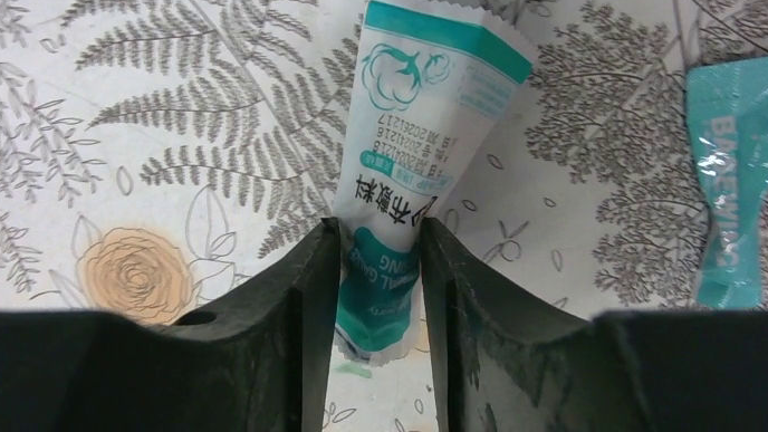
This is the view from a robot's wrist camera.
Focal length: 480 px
If the gripper was sweeping rightward in the camera view to line up with the blue packet at (737, 90) and stopped now, which describes its error, stopped short or overshot?
Answer: stopped short
Which direction, left or right, in the image should the blue packet at (737, 90) be carried to place it onto the gauze packet at (444, 66)?
Answer: left
